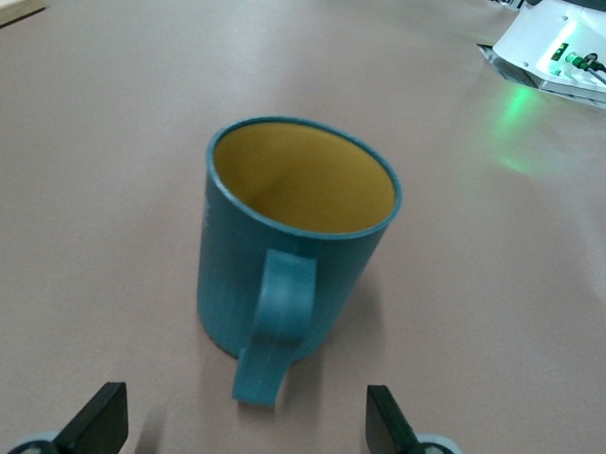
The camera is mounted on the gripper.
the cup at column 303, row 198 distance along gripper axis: 0.058 meters
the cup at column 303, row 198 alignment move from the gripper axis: Right: 0.025 meters / up: 0.079 meters
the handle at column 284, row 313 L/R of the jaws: Right
